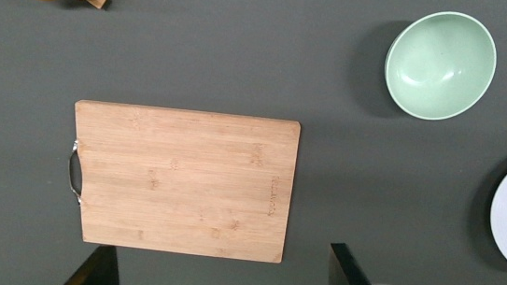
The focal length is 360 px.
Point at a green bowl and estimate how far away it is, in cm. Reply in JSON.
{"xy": [441, 62], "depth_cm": 48.5}
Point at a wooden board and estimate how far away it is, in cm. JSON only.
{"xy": [179, 180], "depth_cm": 55.4}
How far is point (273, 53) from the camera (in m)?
0.505
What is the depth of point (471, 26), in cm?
44.1
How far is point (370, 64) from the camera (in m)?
0.503
